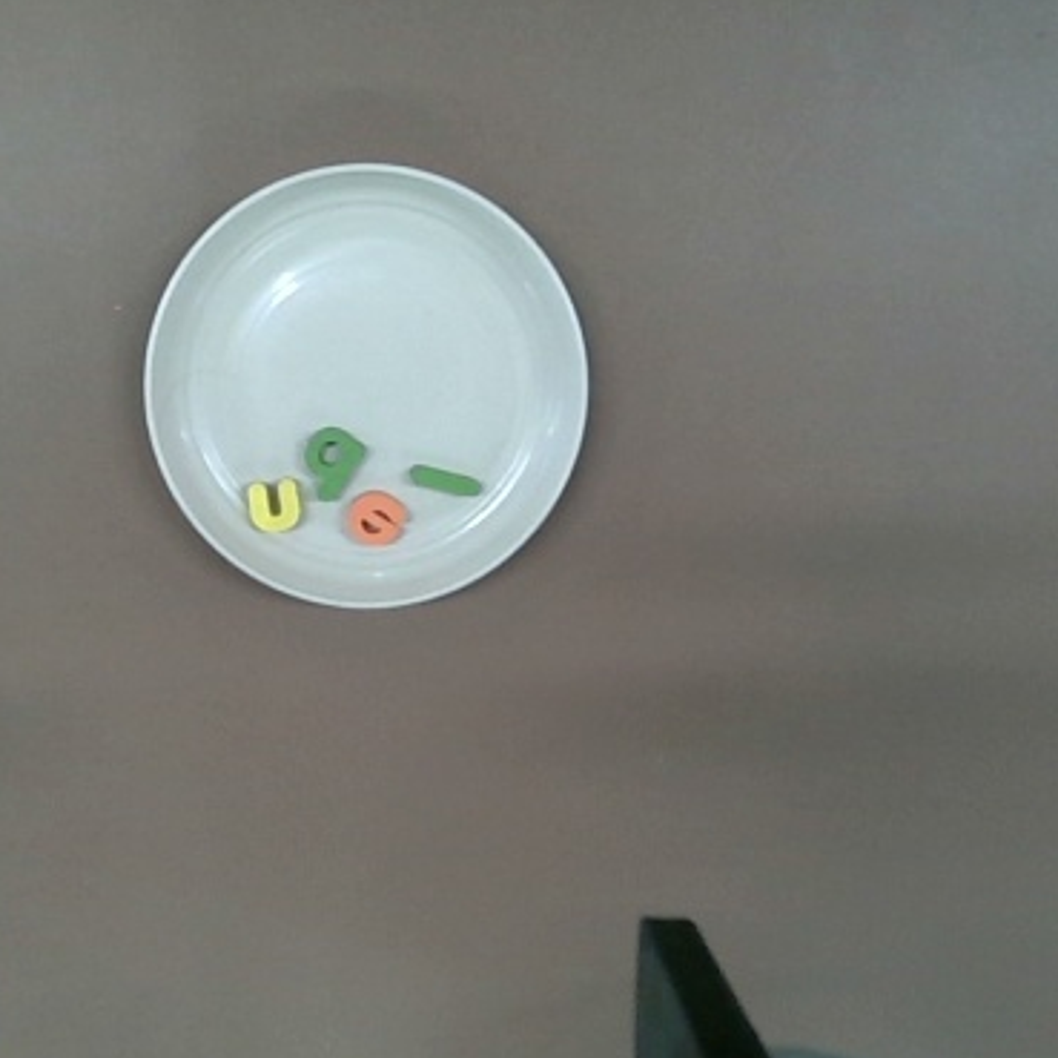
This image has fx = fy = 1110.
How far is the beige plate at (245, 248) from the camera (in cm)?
49.6
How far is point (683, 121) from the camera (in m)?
0.495
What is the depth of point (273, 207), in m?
0.484
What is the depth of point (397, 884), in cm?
57.4
